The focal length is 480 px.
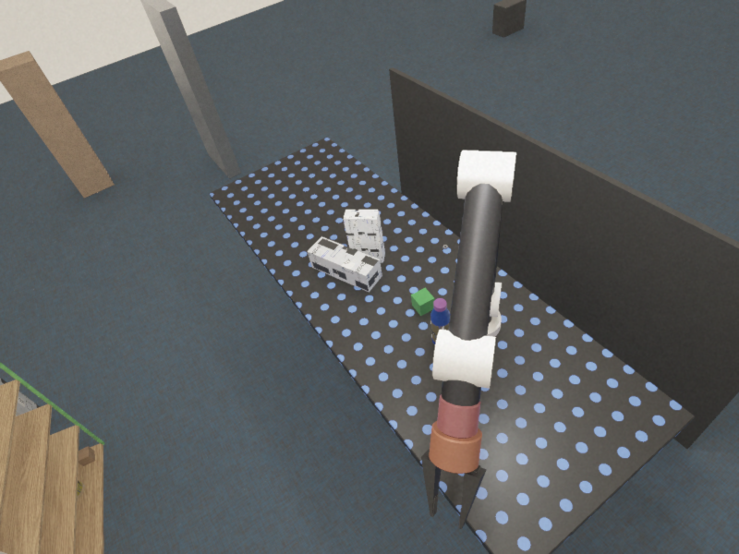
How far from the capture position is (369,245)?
138.8 cm

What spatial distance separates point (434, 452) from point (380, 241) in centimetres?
69.6

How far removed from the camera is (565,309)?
1.770 metres

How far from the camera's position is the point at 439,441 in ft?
2.597

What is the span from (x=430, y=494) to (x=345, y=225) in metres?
0.744

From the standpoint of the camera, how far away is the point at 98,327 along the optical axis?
2.312 metres

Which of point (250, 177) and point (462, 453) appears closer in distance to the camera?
point (462, 453)

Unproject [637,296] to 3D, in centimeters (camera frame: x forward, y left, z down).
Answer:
(144.4, -80.5, 6.0)

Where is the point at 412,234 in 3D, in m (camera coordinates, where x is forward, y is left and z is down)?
(1.499, -0.134, -0.131)

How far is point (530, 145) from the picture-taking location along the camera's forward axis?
1.499m

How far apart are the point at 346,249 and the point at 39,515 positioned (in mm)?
1172

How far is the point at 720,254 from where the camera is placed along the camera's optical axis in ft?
3.789

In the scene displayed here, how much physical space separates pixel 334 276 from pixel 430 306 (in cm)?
30.7

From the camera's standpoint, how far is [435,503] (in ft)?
2.801

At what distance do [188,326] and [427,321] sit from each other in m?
1.393

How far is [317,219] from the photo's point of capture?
160.9cm

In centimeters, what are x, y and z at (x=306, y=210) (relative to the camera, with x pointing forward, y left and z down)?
(164.6, 21.6, -22.6)

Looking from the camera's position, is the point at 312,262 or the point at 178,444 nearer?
the point at 312,262

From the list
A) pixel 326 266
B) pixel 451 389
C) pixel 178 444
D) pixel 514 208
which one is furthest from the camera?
pixel 178 444

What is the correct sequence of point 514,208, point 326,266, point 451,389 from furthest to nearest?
point 514,208 > point 326,266 > point 451,389

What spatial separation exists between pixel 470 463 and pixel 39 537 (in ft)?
4.251

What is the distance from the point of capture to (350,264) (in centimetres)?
135.0
